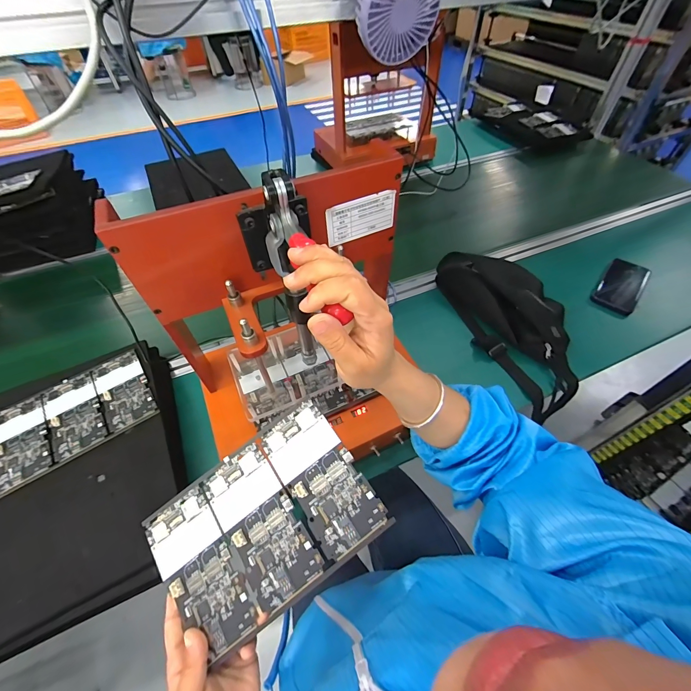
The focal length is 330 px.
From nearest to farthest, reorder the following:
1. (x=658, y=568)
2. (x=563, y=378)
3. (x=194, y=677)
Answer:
(x=658, y=568), (x=194, y=677), (x=563, y=378)

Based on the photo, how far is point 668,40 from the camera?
1.25m

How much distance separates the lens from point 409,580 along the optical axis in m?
0.33

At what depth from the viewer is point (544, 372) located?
584mm

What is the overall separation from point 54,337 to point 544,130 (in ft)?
5.40

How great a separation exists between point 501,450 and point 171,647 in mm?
348

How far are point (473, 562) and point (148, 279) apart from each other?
0.39 m

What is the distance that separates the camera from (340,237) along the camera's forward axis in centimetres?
38.7

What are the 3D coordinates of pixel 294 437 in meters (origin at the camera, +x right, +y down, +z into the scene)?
(-0.051, 0.091, 0.324)

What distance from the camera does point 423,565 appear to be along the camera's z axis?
1.041 ft

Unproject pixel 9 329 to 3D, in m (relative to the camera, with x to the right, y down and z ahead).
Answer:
(-0.830, -0.040, 0.804)

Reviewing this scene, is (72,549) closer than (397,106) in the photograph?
Yes

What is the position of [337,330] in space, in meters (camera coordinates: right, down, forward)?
(-0.006, -0.010, 0.223)

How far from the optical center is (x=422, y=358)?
668 millimetres

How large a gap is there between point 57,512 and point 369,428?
16.34 inches

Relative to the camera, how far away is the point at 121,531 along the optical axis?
40.7 centimetres

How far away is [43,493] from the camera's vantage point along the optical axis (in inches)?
16.56

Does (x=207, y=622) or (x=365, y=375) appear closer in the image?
(x=365, y=375)

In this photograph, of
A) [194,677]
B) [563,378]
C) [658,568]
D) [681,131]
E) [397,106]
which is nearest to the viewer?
[658,568]

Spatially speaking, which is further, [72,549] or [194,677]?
[72,549]

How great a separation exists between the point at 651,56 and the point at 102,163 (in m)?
2.82

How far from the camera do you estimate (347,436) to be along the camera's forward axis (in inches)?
18.45

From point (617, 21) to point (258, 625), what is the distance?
162.2cm
